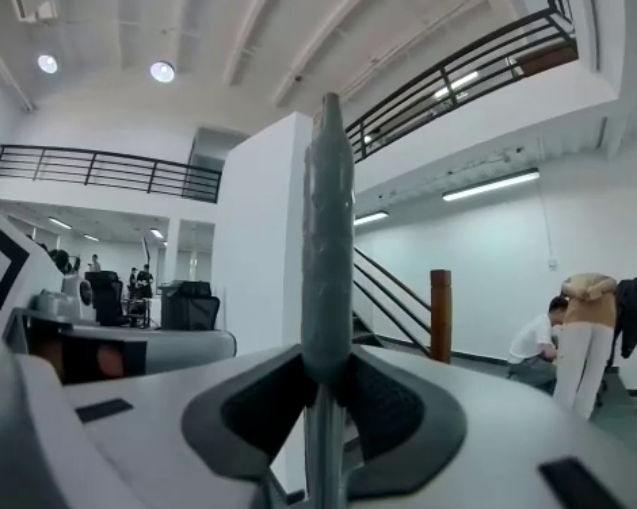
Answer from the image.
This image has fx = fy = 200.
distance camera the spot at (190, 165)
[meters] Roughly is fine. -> About 3.89 meters from the camera.
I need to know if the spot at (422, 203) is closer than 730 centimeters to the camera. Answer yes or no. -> yes
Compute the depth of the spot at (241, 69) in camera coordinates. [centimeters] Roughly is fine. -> 369 centimeters.
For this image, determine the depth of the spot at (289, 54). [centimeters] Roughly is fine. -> It's 335 centimeters away.
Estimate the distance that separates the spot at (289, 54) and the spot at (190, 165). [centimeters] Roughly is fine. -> Around 332 centimeters, point to point.
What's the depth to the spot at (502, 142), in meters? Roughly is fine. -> I'd say 1.22 meters.
